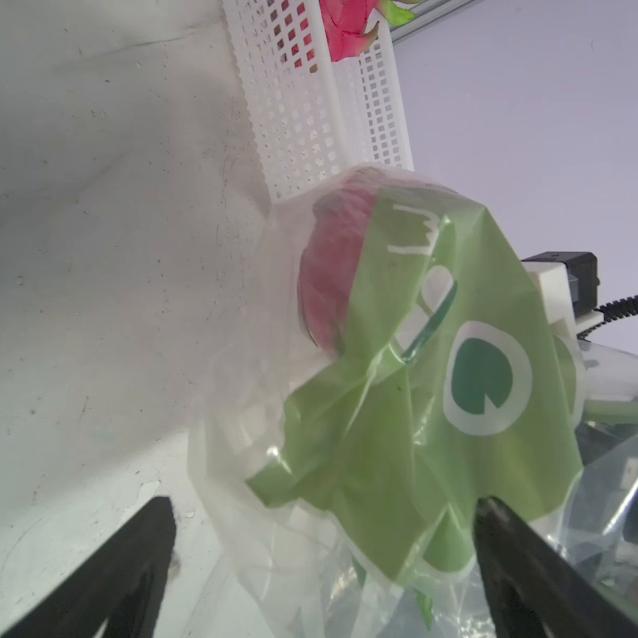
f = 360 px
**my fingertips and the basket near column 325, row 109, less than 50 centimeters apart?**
yes

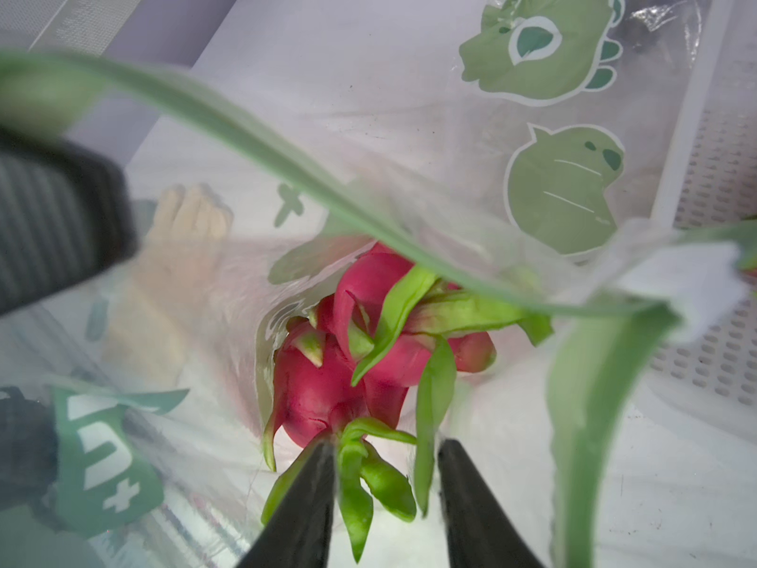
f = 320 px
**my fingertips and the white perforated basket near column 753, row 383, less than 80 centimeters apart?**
yes

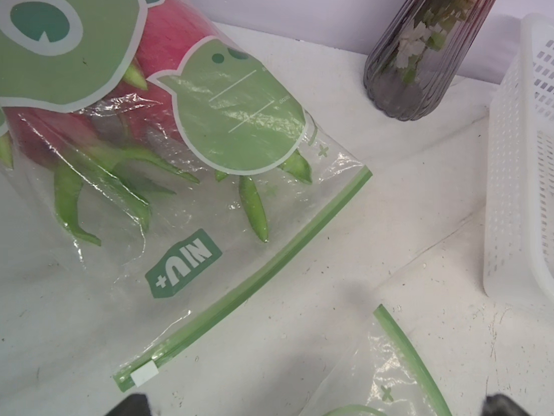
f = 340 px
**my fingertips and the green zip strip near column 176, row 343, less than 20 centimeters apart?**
yes

